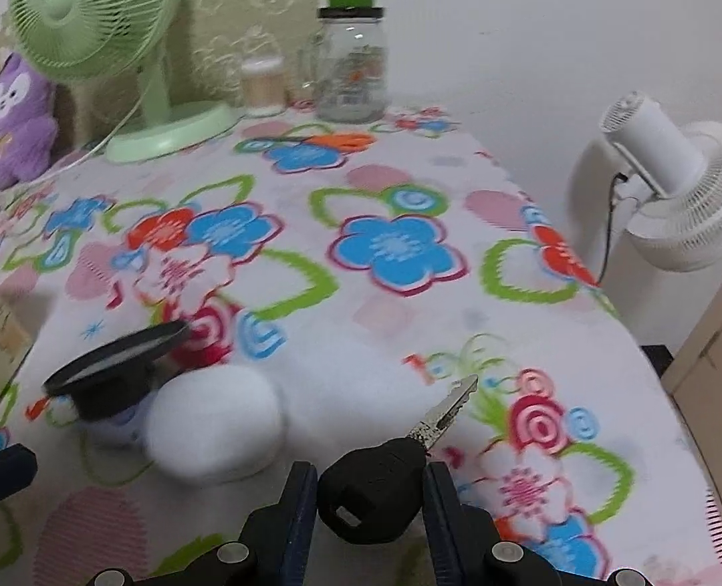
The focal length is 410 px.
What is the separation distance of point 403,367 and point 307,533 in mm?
97

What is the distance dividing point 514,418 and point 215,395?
119 millimetres

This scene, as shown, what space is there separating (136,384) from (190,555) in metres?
0.072

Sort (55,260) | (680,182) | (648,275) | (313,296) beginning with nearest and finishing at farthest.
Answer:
(313,296) → (55,260) → (680,182) → (648,275)

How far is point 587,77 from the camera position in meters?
0.538

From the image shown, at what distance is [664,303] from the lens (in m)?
0.903

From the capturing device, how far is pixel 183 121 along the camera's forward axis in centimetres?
42.6

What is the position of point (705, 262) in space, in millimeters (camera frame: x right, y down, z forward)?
(472, -71, 424)

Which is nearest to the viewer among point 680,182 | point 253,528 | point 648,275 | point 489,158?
point 253,528

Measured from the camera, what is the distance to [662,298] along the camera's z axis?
89.3cm

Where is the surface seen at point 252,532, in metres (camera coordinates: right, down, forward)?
(-0.025, 0.053, 0.079)

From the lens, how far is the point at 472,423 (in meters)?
0.153

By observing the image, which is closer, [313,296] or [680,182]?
[313,296]

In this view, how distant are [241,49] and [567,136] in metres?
0.528

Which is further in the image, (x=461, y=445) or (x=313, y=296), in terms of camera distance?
(x=313, y=296)

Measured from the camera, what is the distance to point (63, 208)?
0.324m

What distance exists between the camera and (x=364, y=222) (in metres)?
0.268

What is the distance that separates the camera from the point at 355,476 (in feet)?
0.363

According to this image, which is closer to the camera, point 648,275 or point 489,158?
point 489,158

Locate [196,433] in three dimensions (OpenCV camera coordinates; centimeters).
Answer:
(-5.8, 4.7, 12.9)

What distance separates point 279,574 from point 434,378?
0.118m

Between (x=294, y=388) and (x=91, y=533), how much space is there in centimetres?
10.5

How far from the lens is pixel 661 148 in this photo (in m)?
0.435
